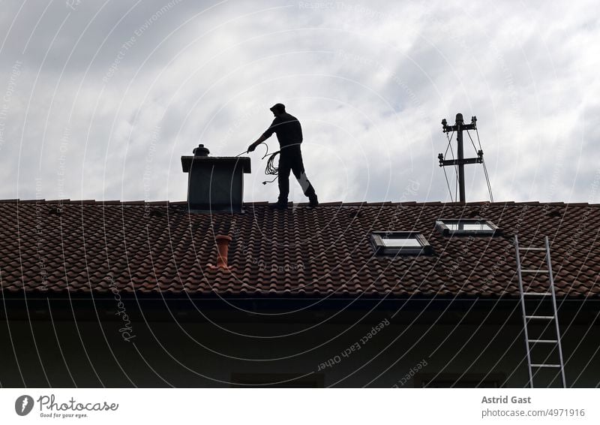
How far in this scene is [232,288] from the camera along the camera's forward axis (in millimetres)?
9227

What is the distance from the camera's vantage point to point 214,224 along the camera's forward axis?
45.3 feet

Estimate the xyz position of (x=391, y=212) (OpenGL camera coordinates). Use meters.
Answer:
(2.36, -0.01, -14.84)

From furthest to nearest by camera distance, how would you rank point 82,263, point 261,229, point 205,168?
point 205,168 > point 261,229 > point 82,263

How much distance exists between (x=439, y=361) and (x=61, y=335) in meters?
6.09

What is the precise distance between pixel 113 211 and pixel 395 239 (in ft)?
24.4

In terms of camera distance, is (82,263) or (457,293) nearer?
(457,293)

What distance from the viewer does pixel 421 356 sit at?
927 cm

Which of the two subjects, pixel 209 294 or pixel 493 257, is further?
pixel 493 257

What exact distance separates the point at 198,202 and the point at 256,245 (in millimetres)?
3787

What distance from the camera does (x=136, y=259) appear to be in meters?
10.8

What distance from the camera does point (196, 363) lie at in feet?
30.3

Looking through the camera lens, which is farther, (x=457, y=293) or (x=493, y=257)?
(x=493, y=257)

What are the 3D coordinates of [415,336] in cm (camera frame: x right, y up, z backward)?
(186, -199, -930)

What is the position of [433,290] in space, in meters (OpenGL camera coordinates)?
(2.11, -1.24, -9.12)

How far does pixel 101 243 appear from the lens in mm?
12008

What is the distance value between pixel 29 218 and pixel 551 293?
38.7ft

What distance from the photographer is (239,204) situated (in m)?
15.2

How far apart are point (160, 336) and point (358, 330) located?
319cm

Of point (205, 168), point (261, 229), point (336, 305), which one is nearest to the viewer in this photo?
point (336, 305)

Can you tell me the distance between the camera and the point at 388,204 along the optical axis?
1567cm

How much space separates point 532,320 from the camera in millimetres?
9109

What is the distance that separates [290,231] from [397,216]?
2981 millimetres
